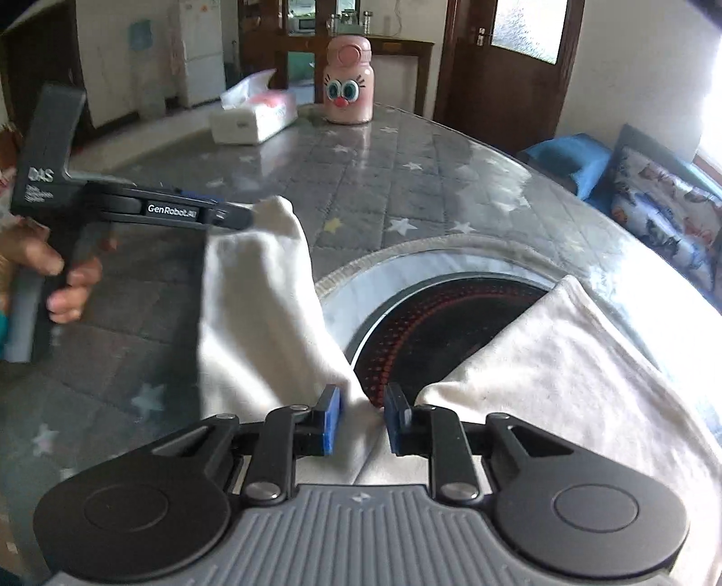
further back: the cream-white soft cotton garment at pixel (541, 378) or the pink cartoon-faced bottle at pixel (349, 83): the pink cartoon-faced bottle
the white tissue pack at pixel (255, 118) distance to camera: 38cm
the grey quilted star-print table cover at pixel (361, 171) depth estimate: 36cm
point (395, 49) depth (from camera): 155cm
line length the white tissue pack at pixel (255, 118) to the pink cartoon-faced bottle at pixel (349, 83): 16cm
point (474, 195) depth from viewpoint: 34cm
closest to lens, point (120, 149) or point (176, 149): point (176, 149)
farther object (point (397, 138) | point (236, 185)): point (397, 138)
